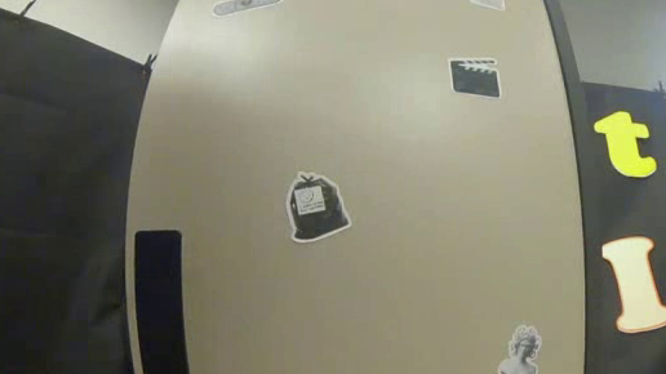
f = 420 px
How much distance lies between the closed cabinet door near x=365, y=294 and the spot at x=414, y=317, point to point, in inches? Going straight from the closed cabinet door near x=365, y=294 to the spot at x=414, y=317 covers 1.5 in.
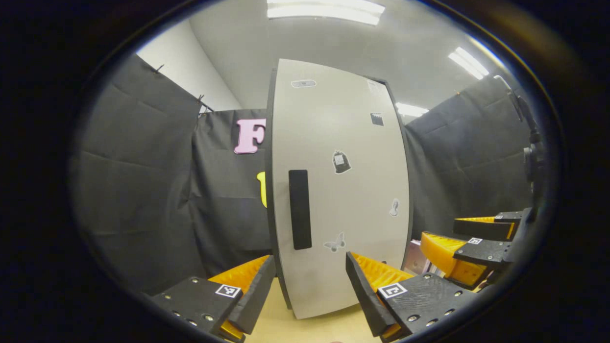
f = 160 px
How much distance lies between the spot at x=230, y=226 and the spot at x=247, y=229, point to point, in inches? Going straight from the spot at x=230, y=226 to the spot at x=247, y=229 covers 5.3 in.
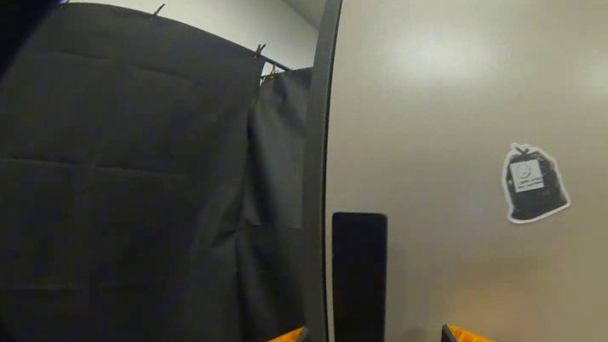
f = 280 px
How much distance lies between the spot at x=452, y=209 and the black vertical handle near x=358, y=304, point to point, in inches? Going straight from the spot at x=452, y=209 to the black vertical handle near x=358, y=304 covers 3.5 in.
